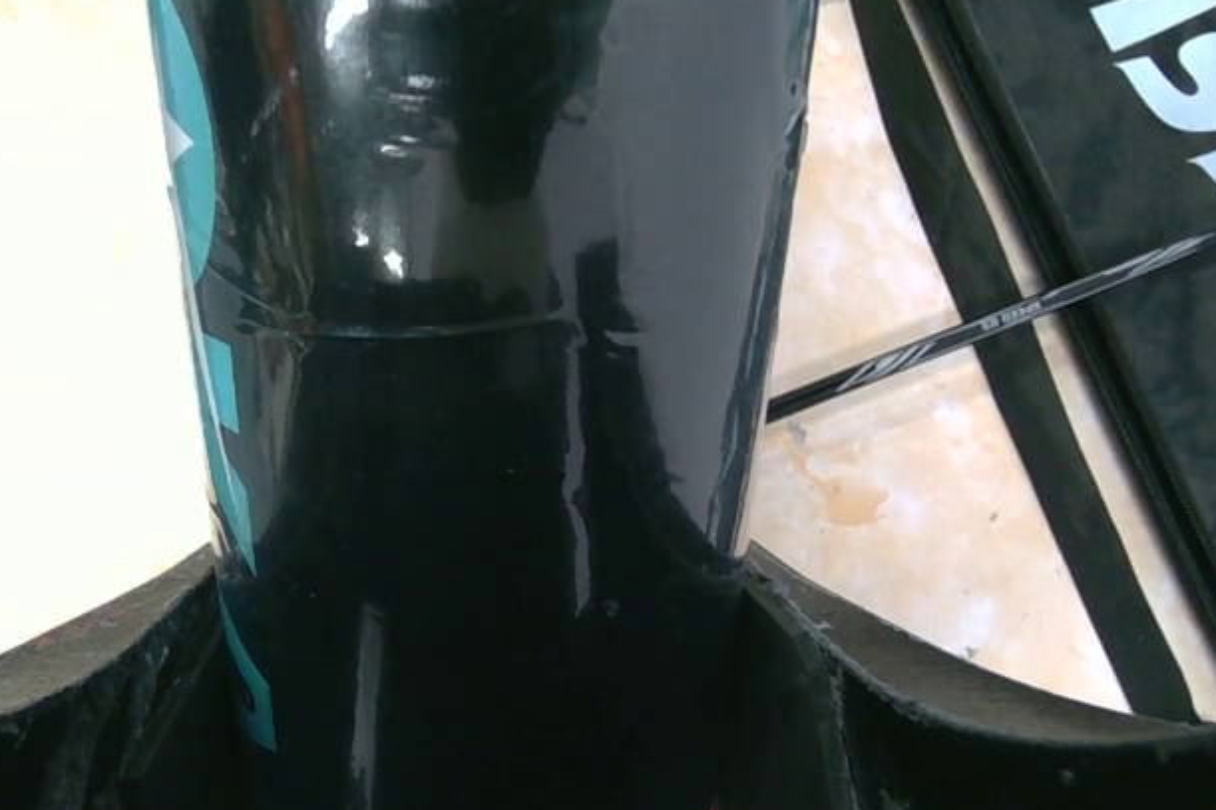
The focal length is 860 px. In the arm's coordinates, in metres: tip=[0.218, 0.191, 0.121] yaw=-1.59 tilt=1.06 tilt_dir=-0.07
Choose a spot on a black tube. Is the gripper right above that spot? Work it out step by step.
Black tube: at (484, 108)
Going straight down, the gripper lands at: (489, 530)
Gap right in the picture: about -0.008 m
Gap up in the picture: about 0.025 m
Picture right, in the arm's axes = (cos(yaw), sin(yaw)) = (cos(-1.59), sin(-1.59)) = (-0.019, -1.000)
Picture up, in the arm's axes = (-sin(yaw), cos(yaw)) = (1.000, -0.019)
Move = gap right * picture right + gap up * picture up = -0.008 * (-0.019, -1.000) + 0.025 * (1.000, -0.019) = (0.025, 0.008) m
Target = tip + move = (0.218, 0.191) + (0.025, 0.008) = (0.243, 0.199) m
Length of the move = sqrt(0.025^2 + 0.008^2) = 0.026 m
Lined up (within 0.02 m)? 0.026 >= 0.02, so no
